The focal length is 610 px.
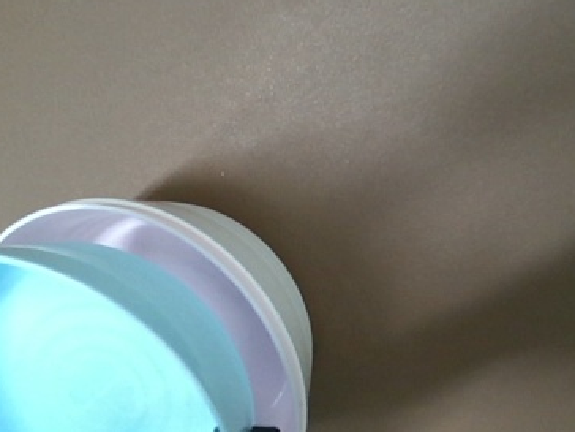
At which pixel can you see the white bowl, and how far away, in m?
[291, 323], 0.199 m

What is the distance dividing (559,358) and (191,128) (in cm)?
14.7

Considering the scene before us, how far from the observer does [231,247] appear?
20.0cm

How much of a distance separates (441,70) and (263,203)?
0.075 meters

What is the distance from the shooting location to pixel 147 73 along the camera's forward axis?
0.725ft

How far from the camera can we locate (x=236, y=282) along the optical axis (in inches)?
7.66

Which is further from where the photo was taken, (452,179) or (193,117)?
(193,117)

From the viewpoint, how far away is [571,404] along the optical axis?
198 millimetres

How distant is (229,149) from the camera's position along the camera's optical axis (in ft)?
0.713

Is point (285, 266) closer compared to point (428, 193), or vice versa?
point (428, 193)

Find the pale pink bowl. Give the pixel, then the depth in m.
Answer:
(202, 276), 0.201 m

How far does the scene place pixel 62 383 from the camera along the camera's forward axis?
0.623ft

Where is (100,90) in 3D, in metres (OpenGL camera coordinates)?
(-0.069, 0.046, -0.229)

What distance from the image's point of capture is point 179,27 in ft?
0.700

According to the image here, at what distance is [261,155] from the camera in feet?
0.703

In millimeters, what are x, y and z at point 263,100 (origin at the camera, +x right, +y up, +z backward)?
(-8, 39, -209)

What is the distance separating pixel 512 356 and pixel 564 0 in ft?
0.365

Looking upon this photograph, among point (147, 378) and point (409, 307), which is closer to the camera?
point (147, 378)

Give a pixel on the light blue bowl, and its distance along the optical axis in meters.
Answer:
(0, 390), 0.190 meters

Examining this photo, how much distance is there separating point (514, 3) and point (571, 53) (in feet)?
0.071
